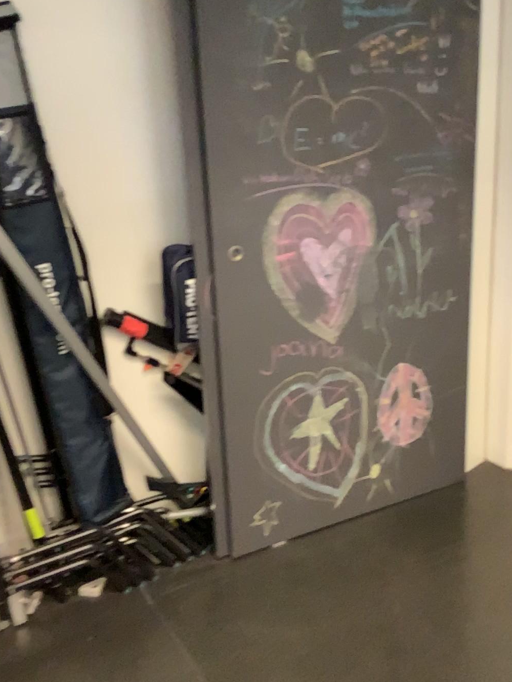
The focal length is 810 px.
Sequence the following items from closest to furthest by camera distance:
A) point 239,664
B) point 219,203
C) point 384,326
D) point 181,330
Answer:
point 239,664 < point 219,203 < point 181,330 < point 384,326

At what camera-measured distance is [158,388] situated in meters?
2.80

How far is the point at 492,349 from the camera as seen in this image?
3138 millimetres

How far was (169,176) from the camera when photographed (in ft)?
8.45

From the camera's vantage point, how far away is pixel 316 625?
241 cm

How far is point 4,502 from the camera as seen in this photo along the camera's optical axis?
2669mm

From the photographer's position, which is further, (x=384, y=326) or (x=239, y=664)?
(x=384, y=326)

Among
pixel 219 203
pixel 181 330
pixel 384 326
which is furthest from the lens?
pixel 384 326

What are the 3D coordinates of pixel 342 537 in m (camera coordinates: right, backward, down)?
(0.31, -2.87, 0.70)

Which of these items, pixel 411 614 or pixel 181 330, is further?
pixel 181 330

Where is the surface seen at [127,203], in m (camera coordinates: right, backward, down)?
(-0.41, -2.60, -0.44)

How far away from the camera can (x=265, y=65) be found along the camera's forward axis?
238 cm

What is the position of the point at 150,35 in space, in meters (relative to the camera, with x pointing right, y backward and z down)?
(-0.32, -2.47, -0.93)

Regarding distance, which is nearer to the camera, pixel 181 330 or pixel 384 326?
pixel 181 330

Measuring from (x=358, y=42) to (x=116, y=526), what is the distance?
1.74 m

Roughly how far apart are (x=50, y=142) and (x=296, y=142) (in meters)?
0.74

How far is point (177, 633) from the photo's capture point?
243 cm

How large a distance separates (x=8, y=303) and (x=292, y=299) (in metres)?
0.88

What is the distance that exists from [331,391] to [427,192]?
767 mm

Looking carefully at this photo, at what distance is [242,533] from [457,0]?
1.94 m

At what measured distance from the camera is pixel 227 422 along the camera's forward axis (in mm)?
2641

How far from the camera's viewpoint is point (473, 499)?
10.0 ft

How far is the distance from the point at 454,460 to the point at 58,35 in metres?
2.10
